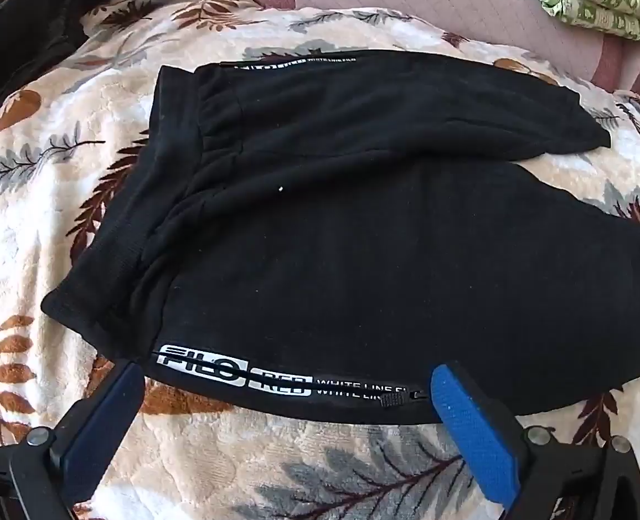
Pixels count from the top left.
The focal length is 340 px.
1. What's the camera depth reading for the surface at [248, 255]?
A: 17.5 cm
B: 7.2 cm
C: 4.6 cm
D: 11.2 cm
A: 17.5 cm
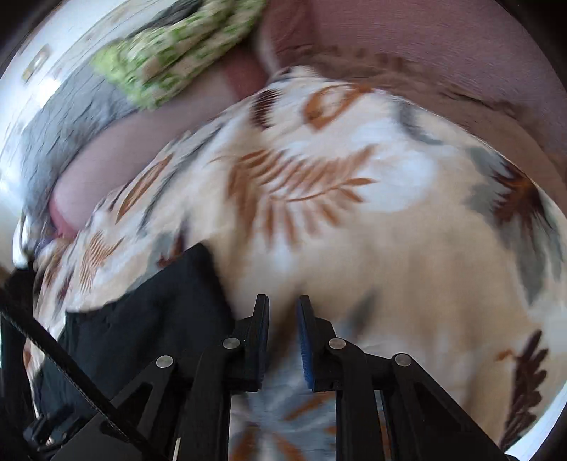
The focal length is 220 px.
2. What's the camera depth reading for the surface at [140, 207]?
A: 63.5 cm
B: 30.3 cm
B: 30.3 cm
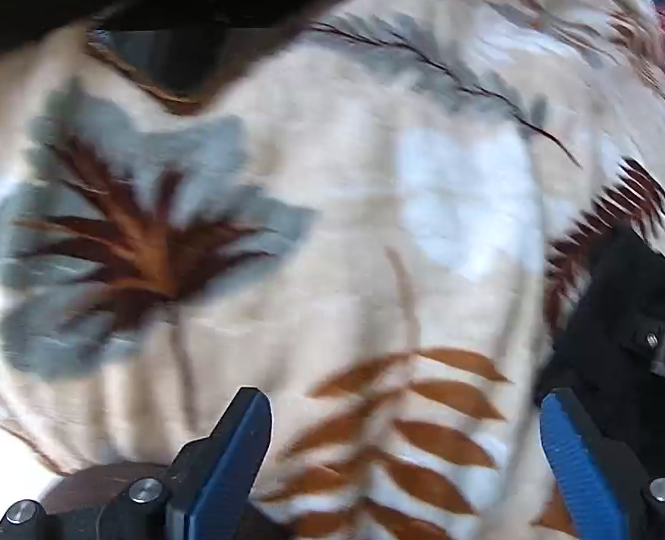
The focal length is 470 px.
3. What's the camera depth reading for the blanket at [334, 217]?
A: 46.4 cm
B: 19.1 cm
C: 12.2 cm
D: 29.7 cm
B: 19.1 cm
